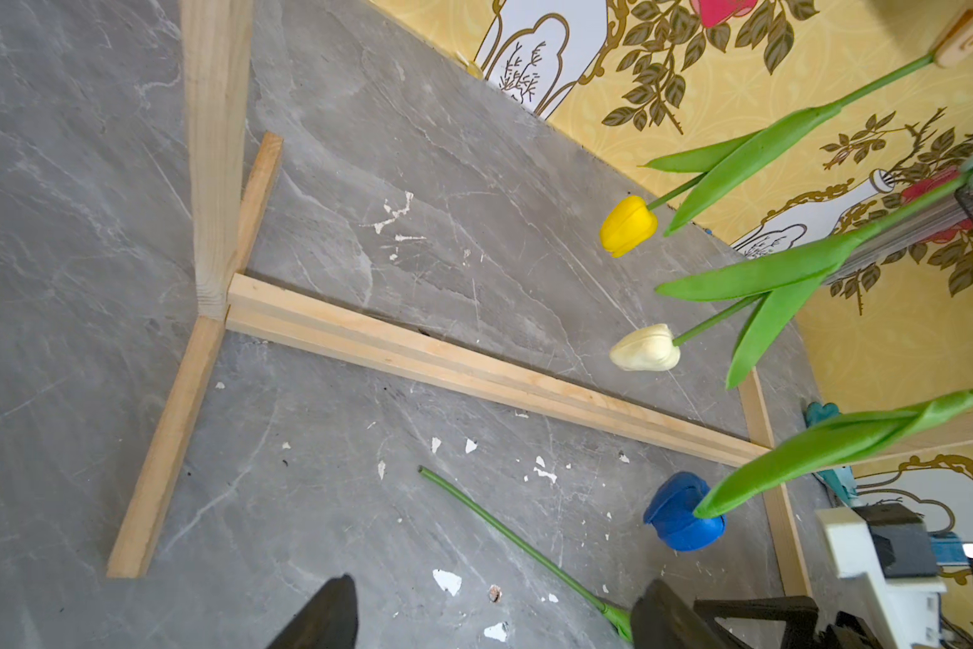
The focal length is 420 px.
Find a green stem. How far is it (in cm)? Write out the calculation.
Position in the image: (595, 601)
Edge pixels: (420, 466), (606, 608)
Apparent size = √((606 - 420)² + (608 - 466)²) = 234 px
Real size ≈ 17.9 cm
Depth = focal length · real size / apparent size = 420 · 17.9 / 234 = 32.1 cm
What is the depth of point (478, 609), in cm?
27.9
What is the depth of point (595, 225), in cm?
52.5
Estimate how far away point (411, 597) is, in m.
0.26
